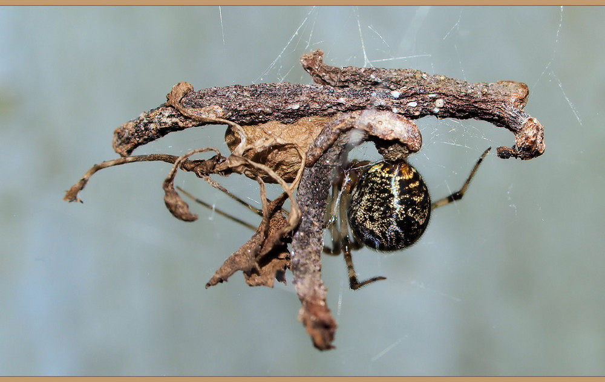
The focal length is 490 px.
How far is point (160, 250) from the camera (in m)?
0.042
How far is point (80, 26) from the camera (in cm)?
3.9
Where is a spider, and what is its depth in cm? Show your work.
Location: (372, 208)
Edges: (184, 193), (462, 196)
Size in pixels = √((462 − 184)² + (196 − 193)²) = 278 px
True size ≈ 1.7 cm
Depth = focal length × true size / size in pixels = 490 × 1.7 / 278 = 3.0 cm
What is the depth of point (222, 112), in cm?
2.4
